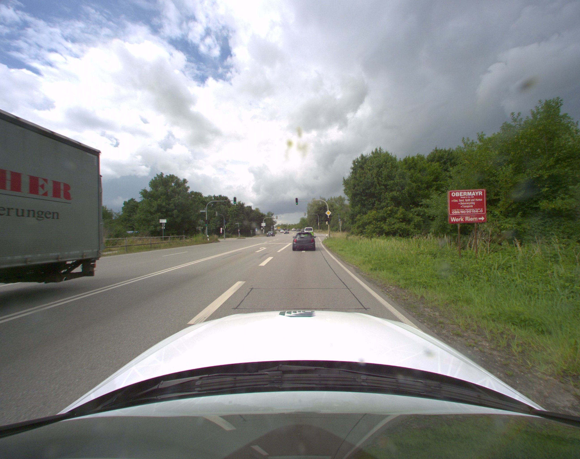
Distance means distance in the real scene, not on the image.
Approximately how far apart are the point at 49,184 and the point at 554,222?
17.7 meters

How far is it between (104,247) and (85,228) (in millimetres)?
747

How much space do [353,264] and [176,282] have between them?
684 cm

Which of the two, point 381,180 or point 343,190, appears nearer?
point 381,180

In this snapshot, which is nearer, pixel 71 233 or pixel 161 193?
pixel 71 233

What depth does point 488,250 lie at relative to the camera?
28.8 feet

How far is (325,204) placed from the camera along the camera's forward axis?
7999cm

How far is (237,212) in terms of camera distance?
68.8 meters

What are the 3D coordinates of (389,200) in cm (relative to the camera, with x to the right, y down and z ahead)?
(1015, -291, 2298)

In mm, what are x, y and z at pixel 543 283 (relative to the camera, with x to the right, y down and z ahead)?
(4733, 1027, 4115)

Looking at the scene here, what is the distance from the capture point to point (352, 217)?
28.2m

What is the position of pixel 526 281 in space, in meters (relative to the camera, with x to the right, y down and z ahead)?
(4.60, 1.04, 4.28)

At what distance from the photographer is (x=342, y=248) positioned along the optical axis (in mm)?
15676

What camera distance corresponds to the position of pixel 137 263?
35.5ft

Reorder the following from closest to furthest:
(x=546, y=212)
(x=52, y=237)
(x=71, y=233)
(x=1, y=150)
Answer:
(x=1, y=150), (x=52, y=237), (x=71, y=233), (x=546, y=212)

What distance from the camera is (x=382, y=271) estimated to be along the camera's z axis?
24.0 ft

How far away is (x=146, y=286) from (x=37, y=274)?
2.14 m

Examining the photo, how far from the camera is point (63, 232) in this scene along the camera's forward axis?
5.34 metres

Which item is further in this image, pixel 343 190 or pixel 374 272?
pixel 343 190

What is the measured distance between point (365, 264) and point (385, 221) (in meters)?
16.2

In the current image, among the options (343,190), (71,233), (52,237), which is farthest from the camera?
(343,190)

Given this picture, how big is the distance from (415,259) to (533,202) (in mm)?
7178

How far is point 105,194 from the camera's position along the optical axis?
6544mm
